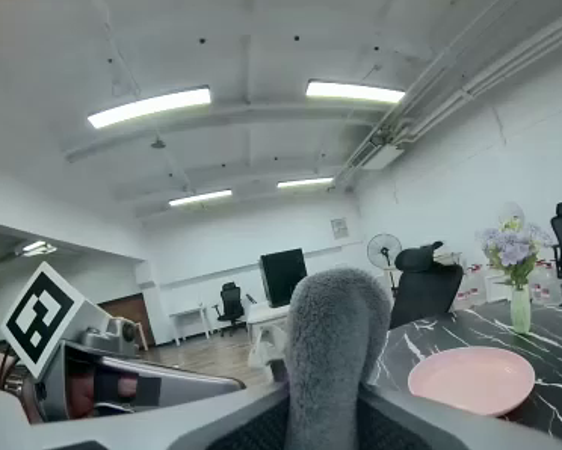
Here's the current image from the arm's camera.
farthest of the cloth at (331, 387) and the plate at (472, 381) = plate
the point at (398, 261) depth estimate (centimetres) = 122
Euclidean the cloth at (331, 387)–the plate at (472, 381) (centimetres) = 48
estimated 3D distance, the point at (191, 322) to the point at (398, 261) (centimetres) = 542
d(the point at (378, 104), the point at (250, 183)) (centimetres) = 336
